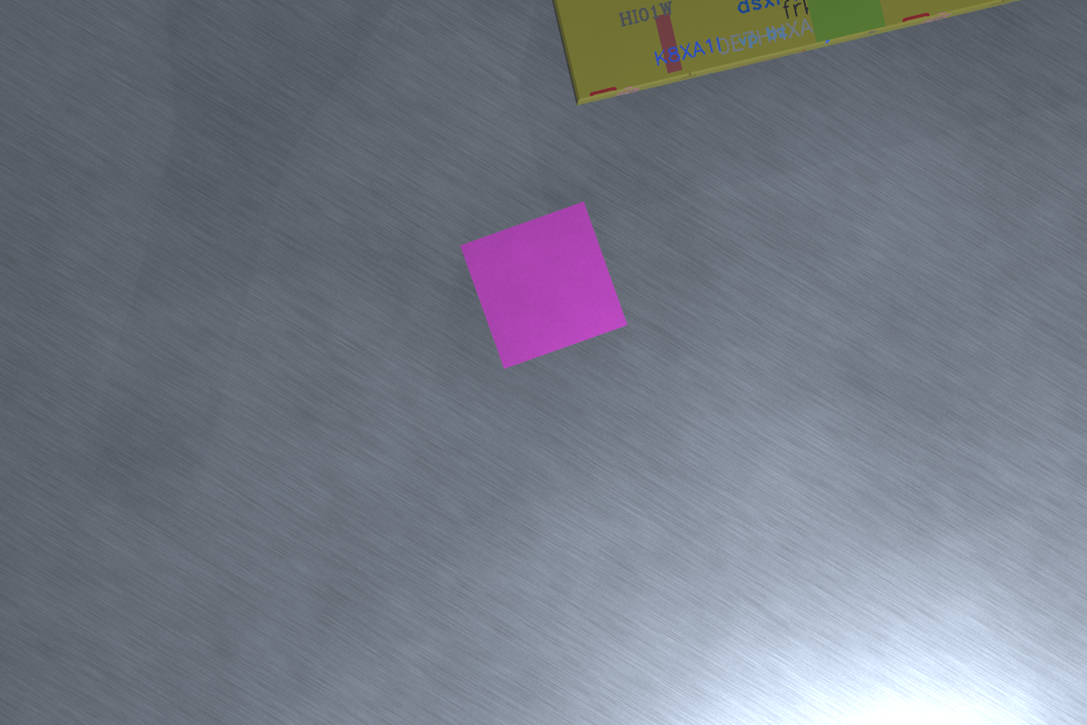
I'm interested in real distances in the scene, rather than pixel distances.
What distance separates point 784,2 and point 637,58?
50 millimetres

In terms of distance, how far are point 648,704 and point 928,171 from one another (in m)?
0.199

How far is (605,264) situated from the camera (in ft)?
3.405

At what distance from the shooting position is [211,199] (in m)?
1.078

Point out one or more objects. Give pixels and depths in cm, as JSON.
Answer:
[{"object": "cube", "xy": [543, 284], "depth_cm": 103.8}]

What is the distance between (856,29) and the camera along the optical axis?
104.3 cm

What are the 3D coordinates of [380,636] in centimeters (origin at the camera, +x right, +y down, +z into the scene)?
(-5.4, 9.1, 108.5)

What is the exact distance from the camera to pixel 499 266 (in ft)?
3.405

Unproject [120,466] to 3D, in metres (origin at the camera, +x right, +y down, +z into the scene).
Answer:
(-0.140, 0.034, 1.082)

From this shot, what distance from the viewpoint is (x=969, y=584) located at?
3.557 feet

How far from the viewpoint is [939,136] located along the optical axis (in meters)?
1.078

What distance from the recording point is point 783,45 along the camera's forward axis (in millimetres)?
1043

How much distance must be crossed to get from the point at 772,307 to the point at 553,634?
0.130 meters

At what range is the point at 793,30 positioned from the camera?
104.3 centimetres

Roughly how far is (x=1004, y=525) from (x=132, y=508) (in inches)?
11.36
